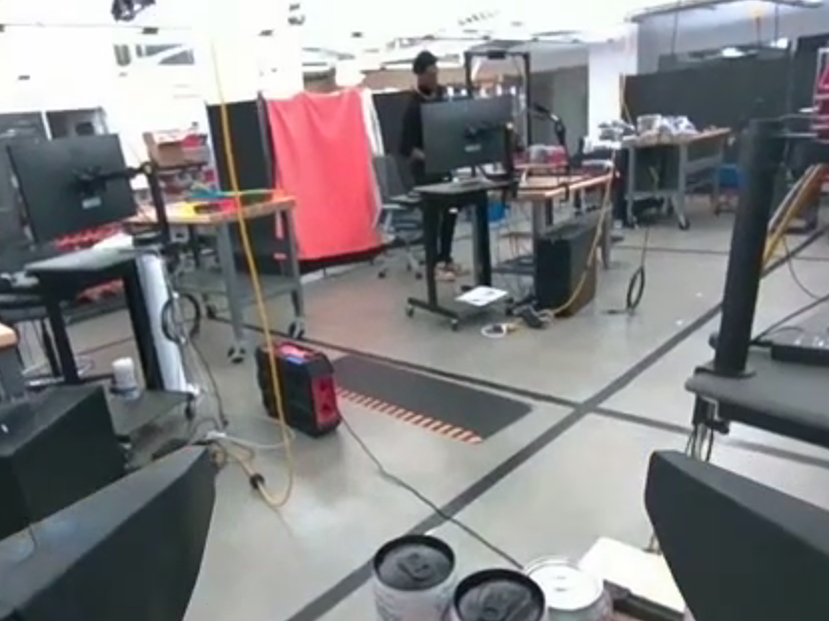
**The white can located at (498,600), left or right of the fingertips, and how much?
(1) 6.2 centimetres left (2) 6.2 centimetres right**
2

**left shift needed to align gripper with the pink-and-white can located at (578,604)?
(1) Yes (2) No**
2

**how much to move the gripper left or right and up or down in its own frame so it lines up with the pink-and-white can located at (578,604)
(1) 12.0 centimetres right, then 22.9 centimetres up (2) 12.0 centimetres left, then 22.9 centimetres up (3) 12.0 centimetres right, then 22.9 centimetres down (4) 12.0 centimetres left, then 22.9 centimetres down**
3

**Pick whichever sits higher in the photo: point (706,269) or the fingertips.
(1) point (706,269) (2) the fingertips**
1

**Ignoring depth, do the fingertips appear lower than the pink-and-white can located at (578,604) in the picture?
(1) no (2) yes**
1

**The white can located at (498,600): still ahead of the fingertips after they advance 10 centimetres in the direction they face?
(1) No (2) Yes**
2

